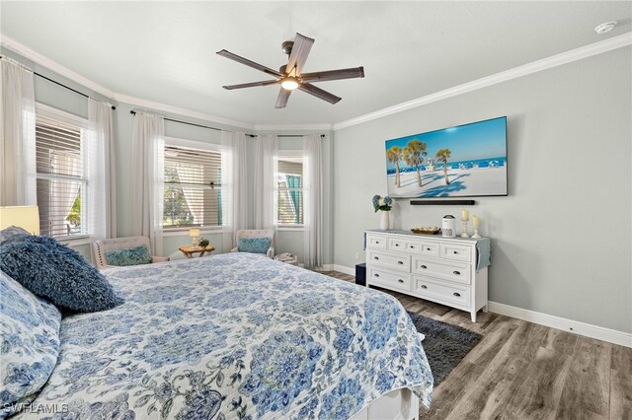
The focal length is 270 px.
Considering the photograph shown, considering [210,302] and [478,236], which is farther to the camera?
[478,236]

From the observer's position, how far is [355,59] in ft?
9.18

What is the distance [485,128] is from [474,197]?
827 mm

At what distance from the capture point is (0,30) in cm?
239

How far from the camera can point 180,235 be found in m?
4.34

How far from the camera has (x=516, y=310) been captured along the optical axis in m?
3.04

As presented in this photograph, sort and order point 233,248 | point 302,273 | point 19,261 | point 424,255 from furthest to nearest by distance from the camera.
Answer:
1. point 233,248
2. point 424,255
3. point 302,273
4. point 19,261

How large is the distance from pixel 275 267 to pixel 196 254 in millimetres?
2529

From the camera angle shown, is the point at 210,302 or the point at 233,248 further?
the point at 233,248

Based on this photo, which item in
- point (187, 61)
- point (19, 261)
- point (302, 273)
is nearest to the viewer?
point (19, 261)

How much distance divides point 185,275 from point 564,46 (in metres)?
3.99

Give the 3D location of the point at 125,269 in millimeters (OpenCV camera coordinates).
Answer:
(-1567, 493, 2213)

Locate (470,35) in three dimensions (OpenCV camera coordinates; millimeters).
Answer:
(1395, -1573, 2422)

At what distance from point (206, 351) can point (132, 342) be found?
0.33m

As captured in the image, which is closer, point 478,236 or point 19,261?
point 19,261

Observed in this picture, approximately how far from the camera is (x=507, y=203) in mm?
3115

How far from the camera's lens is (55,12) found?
2162mm

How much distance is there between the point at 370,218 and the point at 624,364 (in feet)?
10.1

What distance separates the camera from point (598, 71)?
2.56 meters

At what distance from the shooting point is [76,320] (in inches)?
49.8

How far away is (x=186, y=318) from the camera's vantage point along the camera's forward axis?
51.4 inches

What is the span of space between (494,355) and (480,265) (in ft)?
3.22

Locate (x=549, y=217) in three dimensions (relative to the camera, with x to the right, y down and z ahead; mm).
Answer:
(2466, 78, 2834)
